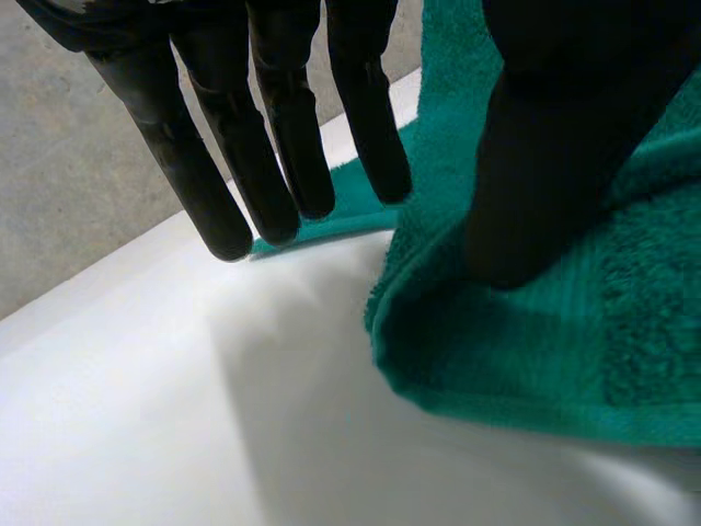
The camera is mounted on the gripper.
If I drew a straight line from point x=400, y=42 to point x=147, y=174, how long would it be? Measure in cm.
around 36.4 centimeters
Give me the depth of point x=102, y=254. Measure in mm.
around 497 millimeters
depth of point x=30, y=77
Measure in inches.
around 16.7 inches
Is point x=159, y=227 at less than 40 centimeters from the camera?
no
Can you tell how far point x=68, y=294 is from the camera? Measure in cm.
around 43.0 centimeters
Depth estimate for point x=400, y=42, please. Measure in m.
around 0.568 meters
